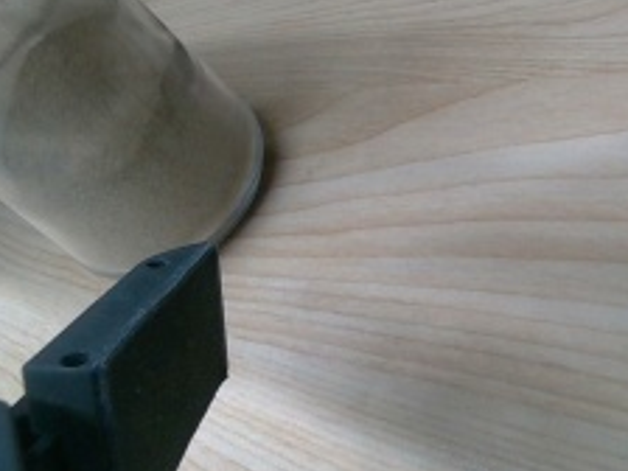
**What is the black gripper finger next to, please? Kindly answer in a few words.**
A rounded, greyish-beige container-like object

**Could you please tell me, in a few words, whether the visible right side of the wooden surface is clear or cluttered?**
Clear of objects

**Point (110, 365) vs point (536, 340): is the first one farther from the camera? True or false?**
false

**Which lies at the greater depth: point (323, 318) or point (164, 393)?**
point (323, 318)

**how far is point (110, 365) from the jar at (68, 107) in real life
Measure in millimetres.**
124

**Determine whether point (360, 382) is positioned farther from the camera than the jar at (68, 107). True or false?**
false

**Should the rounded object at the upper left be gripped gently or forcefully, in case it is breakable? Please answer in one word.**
Gently

